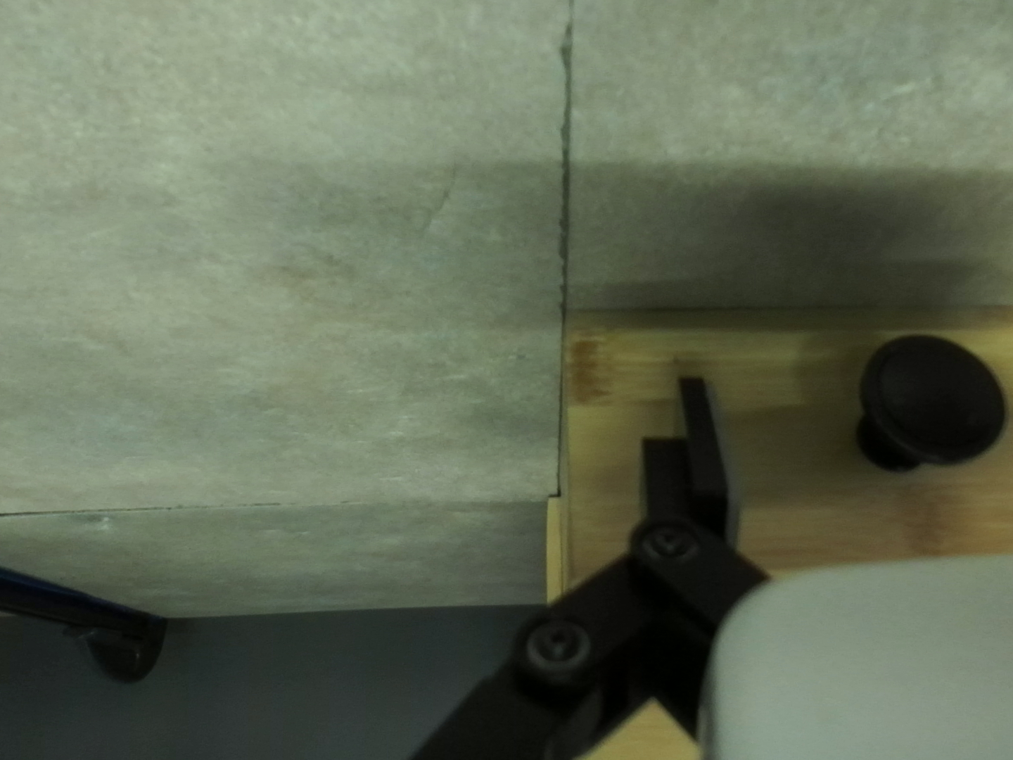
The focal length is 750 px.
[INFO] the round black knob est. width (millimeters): 31
